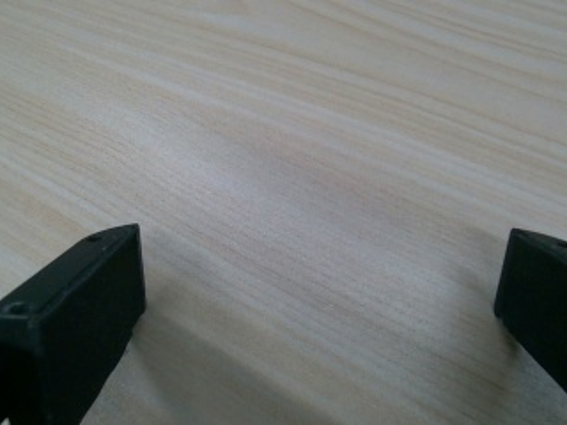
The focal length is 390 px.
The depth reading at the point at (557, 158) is 12.2 centimeters.
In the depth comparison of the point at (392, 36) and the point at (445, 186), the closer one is the point at (445, 186).
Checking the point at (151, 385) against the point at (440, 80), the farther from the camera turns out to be the point at (440, 80).
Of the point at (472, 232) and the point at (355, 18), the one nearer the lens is the point at (472, 232).
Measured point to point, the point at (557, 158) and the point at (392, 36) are 7.3 centimeters apart.
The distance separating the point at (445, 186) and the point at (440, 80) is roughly 4.5 centimeters.
